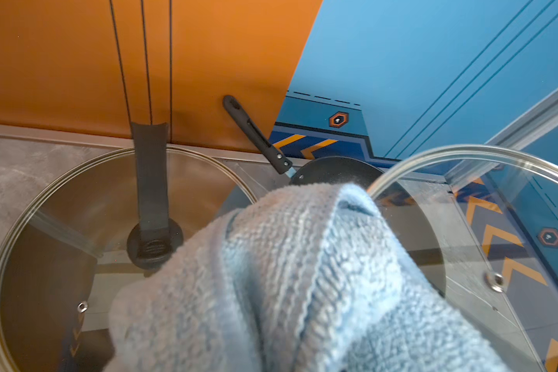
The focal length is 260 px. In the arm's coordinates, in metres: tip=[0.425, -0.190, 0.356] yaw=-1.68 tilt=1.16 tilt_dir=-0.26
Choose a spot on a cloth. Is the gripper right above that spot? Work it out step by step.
Cloth: pixel (294, 295)
Going straight down, the gripper lands at: (277, 316)
Gap right in the picture ≈ -0.008 m (measured in the arm's xy plane; from this camera angle, the point appears right of the landing spot)
Gap up in the picture ≈ -0.002 m
Picture right, in the arm's axes = (cos(yaw), sin(yaw)) = (cos(-1.68), sin(-1.68)) = (-0.109, -0.994)
Picture up, in the arm's axes = (-sin(yaw), cos(yaw)) = (0.994, -0.109)
Move = gap right × picture right + gap up × picture up = -0.008 × (-0.109, -0.994) + (-0.002) × (0.994, -0.109) = (-0.001, 0.008) m
Goal = tip + move = (0.425, -0.190) + (-0.001, 0.008) = (0.424, -0.182) m
Length of the move = √((-0.001)² + 0.008²) = 0.008 m
Lined up (within 0.02 m)? 0.008 < 0.02, so yes
